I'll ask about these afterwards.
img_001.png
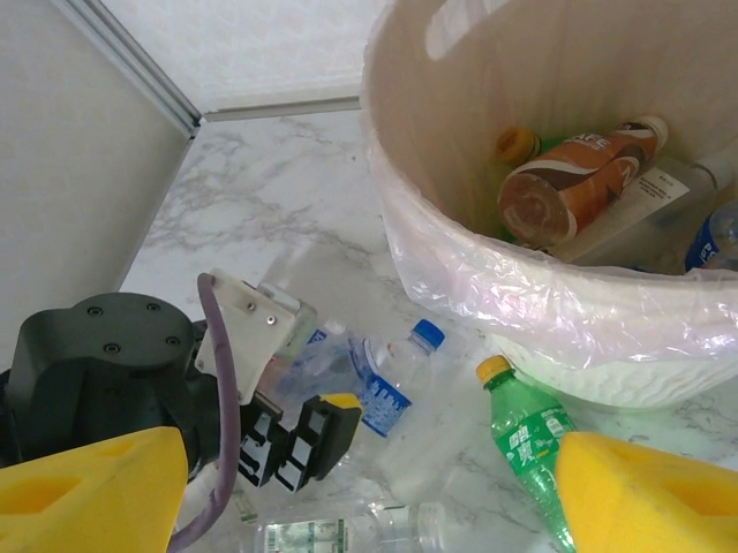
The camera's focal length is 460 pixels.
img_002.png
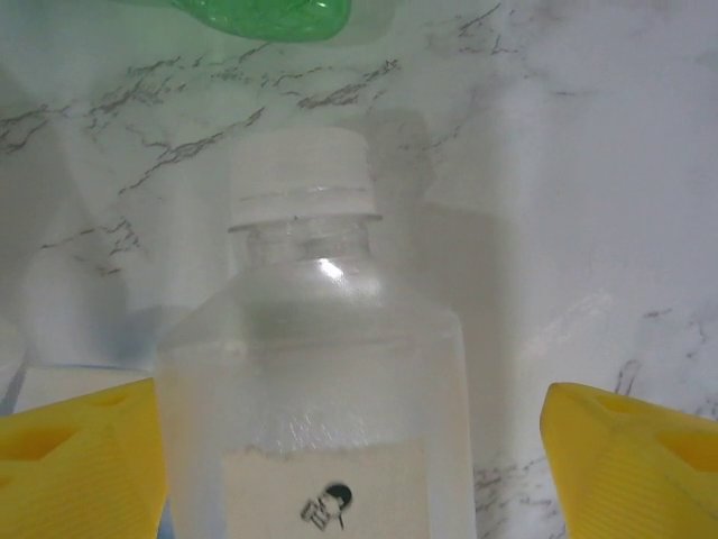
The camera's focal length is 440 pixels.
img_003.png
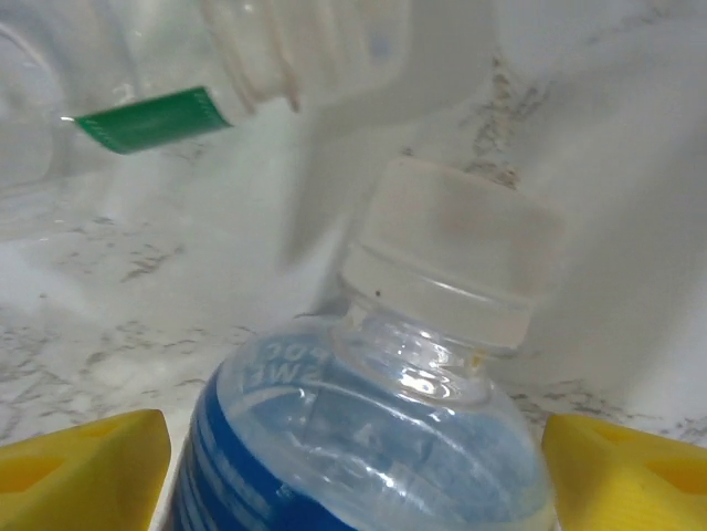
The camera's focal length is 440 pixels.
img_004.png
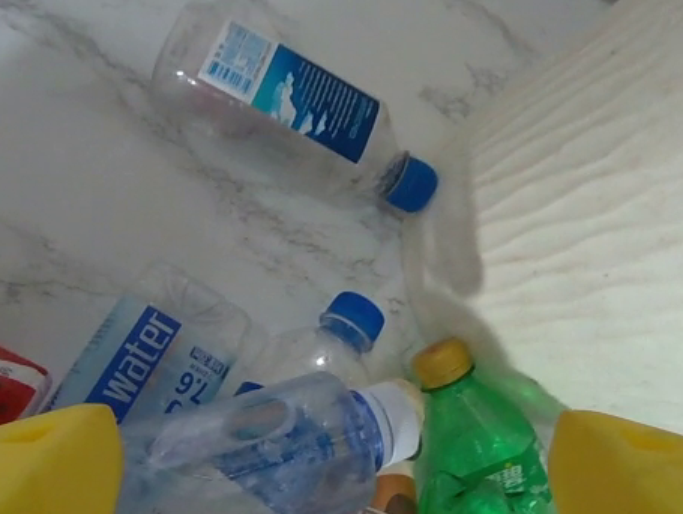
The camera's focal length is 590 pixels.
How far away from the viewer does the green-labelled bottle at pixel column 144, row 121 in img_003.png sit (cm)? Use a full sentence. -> The green-labelled bottle at pixel column 144, row 121 in img_003.png has a depth from the camera of 6.1cm.
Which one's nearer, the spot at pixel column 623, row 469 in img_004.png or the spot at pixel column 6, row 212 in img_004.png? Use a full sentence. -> Measured from the camera, the closer of the spot at pixel column 623, row 469 in img_004.png and the spot at pixel column 6, row 212 in img_004.png is the spot at pixel column 623, row 469 in img_004.png.
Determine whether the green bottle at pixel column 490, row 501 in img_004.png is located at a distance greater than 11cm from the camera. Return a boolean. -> true
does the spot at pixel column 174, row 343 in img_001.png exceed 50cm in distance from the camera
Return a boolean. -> false
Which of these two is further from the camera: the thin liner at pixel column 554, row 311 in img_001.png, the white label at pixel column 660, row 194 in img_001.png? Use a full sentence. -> Of the pair the thin liner at pixel column 554, row 311 in img_001.png and the white label at pixel column 660, row 194 in img_001.png, the one farther out is the white label.
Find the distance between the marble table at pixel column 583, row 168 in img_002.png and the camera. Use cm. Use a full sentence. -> The marble table at pixel column 583, row 168 in img_002.png has a depth from the camera of 12.3cm.
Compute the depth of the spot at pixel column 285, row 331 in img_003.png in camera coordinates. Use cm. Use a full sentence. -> The image puts the spot at pixel column 285, row 331 in img_003.png at a depth of 10.2cm.
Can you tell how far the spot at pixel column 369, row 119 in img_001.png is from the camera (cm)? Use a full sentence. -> The spot at pixel column 369, row 119 in img_001.png appears at a camera distance of 21.3cm.
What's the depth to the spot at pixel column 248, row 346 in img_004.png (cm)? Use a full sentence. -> Judging by eye, the spot at pixel column 248, row 346 in img_004.png is 28.0cm from the camera.
